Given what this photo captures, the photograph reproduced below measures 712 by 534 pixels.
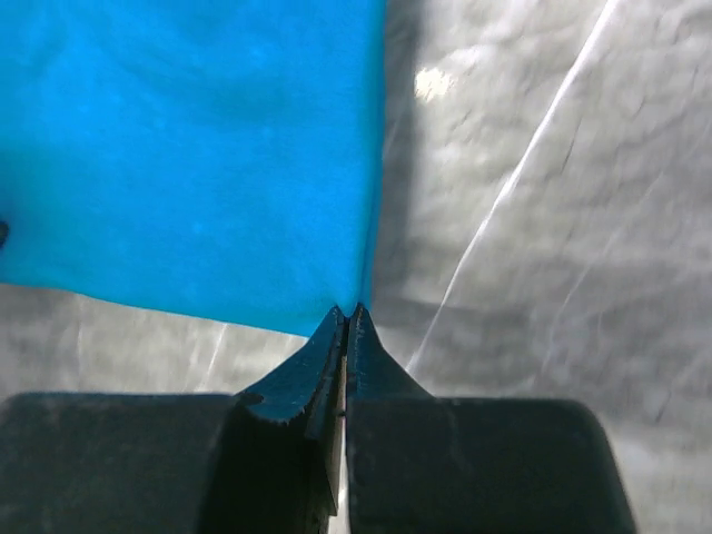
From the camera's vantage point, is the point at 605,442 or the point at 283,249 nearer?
the point at 605,442

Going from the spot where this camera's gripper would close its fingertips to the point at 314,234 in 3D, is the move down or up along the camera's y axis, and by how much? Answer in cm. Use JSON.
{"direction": "up", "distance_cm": 2.9}

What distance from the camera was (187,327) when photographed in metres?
0.194

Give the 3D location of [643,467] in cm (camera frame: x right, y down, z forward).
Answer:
(9.2, 6.7, 14.3)

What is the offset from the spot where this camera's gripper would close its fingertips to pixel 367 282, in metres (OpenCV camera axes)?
(0.006, -0.012, 0.006)

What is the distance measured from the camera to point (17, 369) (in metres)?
0.248

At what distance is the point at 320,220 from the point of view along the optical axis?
14.8 centimetres

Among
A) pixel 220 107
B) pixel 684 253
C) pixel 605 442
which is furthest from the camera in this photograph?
pixel 220 107

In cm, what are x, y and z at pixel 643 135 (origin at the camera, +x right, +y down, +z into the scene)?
(7.6, -3.6, 11.9)

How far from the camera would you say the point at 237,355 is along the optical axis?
189mm

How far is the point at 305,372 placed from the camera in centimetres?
9.0

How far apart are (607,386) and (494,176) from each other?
77 mm

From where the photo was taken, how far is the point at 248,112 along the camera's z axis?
0.147m

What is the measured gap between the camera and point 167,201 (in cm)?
17.0

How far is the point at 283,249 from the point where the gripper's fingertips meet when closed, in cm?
3.5

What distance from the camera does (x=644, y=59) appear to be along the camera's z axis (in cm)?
11.4

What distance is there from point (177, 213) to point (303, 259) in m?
0.057

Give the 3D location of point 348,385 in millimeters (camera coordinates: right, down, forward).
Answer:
(-3, 23, 84)

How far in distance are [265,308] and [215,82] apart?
82 millimetres

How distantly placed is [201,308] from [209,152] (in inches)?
2.54

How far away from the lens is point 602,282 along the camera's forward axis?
5.21 inches

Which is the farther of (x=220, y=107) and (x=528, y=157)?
(x=220, y=107)

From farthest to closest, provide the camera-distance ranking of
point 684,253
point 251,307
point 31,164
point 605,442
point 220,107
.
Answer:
1. point 31,164
2. point 251,307
3. point 220,107
4. point 684,253
5. point 605,442

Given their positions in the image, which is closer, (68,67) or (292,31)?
(292,31)

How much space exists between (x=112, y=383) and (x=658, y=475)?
24.0 centimetres

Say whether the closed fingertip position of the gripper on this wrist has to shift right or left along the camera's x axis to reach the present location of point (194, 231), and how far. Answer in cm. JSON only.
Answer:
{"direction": "left", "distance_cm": 6.1}

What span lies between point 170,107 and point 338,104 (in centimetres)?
6.7
